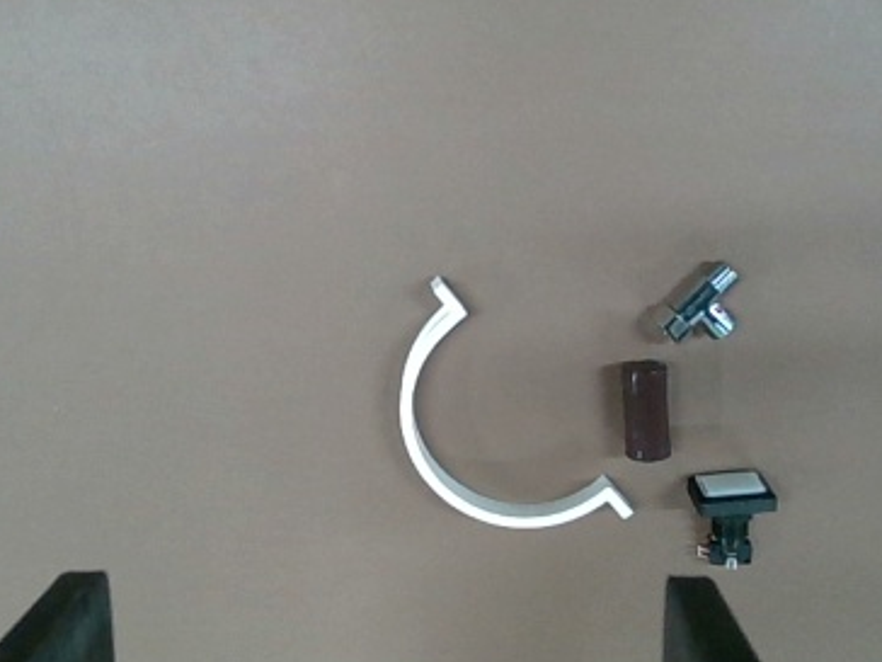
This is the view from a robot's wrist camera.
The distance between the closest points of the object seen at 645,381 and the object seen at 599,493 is 2.0 centimeters.
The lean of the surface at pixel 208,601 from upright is 90 degrees.
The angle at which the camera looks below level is 78 degrees.
